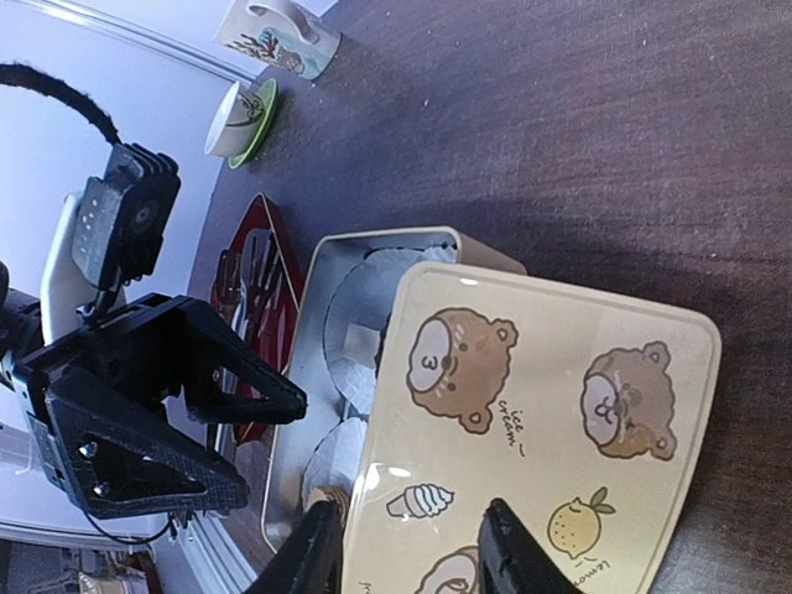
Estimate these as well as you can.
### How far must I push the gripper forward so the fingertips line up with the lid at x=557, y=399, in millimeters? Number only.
40

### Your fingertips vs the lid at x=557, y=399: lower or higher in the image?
lower

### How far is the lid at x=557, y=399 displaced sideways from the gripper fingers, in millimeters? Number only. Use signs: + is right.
+48

